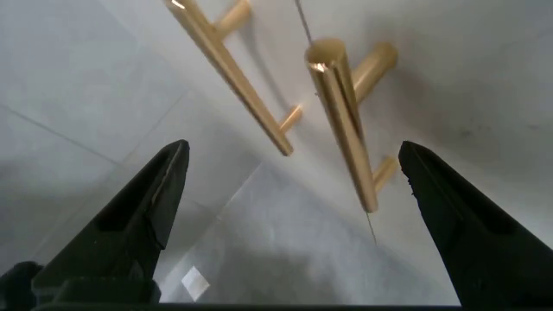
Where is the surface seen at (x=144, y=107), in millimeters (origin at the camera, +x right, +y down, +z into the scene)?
(-274, -100, 588)

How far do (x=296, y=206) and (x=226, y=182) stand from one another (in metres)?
0.231

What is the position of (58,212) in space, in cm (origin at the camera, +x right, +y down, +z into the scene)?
(-45.4, 11.9, 58.3)

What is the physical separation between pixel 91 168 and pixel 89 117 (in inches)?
4.45

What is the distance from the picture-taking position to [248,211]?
3.038 feet

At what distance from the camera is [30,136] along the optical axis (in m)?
0.479

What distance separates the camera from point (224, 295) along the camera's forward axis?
88.0 cm

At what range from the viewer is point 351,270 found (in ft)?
2.388

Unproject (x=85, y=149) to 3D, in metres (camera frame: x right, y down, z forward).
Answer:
(-0.375, -0.013, 0.550)

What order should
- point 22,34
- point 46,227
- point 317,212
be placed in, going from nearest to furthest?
1. point 22,34
2. point 46,227
3. point 317,212

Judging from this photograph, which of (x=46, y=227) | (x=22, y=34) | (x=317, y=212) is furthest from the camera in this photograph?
(x=317, y=212)

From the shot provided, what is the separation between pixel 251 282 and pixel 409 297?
1.443 ft

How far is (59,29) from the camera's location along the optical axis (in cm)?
43.6

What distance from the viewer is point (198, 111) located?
68.6 centimetres

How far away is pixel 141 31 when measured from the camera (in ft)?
1.576

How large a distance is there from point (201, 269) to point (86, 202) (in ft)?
1.535

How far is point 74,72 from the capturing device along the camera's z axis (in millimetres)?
476

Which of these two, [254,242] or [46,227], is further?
[254,242]

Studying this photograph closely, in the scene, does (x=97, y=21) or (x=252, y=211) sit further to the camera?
(x=252, y=211)

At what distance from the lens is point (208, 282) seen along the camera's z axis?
0.920 metres

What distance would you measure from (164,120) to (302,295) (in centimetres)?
57.4

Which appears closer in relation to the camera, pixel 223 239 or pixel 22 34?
pixel 22 34

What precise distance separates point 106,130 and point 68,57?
0.150m
